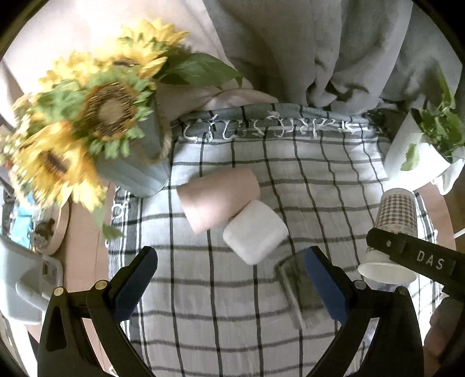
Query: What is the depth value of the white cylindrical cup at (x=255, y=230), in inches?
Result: 8 in
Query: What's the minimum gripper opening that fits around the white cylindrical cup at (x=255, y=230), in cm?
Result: 7 cm
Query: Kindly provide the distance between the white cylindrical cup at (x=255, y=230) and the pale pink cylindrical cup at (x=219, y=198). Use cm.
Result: 6 cm
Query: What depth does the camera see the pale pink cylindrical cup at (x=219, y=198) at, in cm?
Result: 23 cm
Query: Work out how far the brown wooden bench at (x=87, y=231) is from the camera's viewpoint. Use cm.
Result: 29 cm
